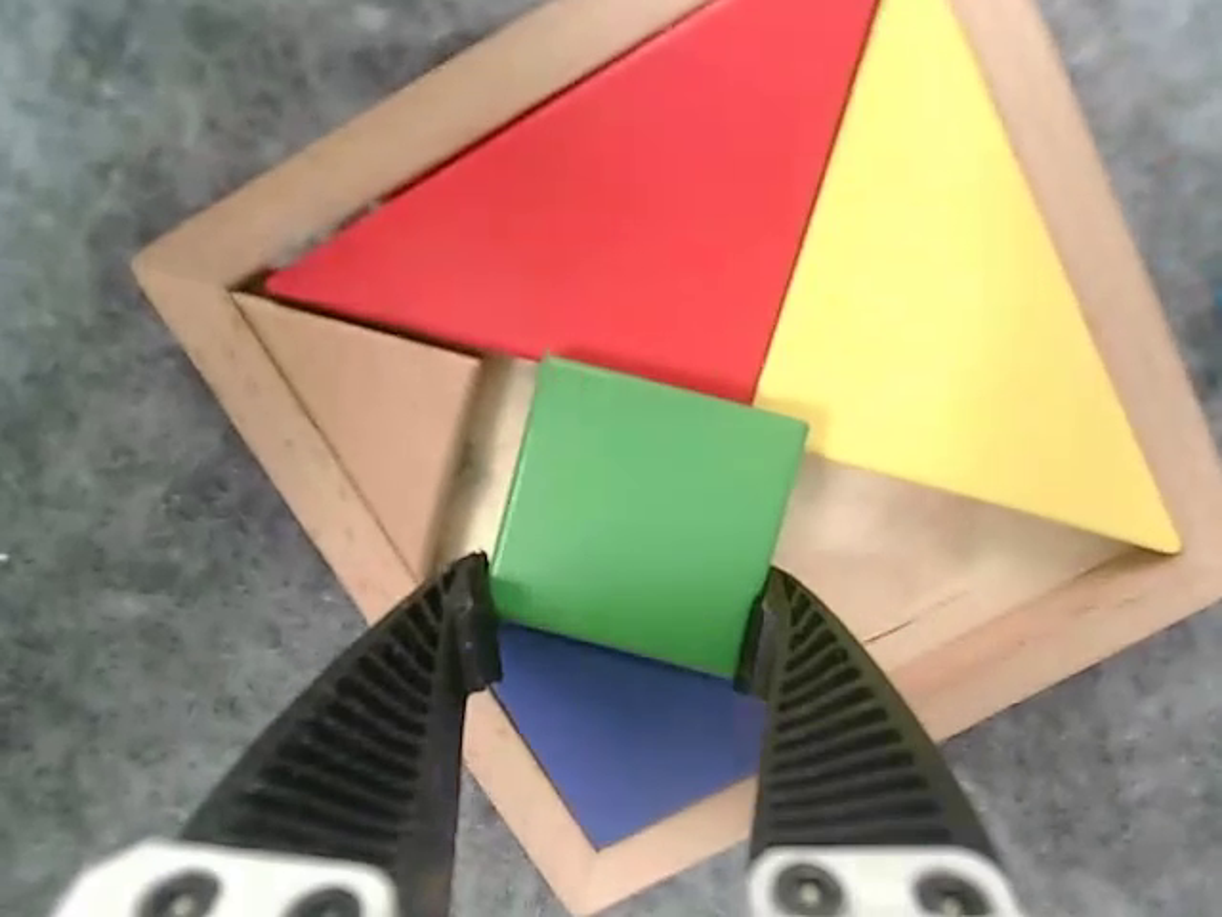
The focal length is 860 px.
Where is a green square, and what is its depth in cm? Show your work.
Location: (646, 511)
Endpoints: (510, 484), (773, 552)
Size in pixels = sqrt((773 - 510)^2 + (552 - 484)^2) = 272 px
Real size: about 3.7 cm
Distance = focal length * real size / size in pixels = 860 * 3.7 / 272 = 11.7 cm
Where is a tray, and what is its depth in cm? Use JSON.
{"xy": [380, 176], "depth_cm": 11.9}
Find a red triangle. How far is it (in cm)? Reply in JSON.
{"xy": [611, 211], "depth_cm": 11.8}
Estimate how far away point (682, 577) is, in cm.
11.6
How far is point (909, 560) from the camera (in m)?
0.132
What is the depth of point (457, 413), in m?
0.122
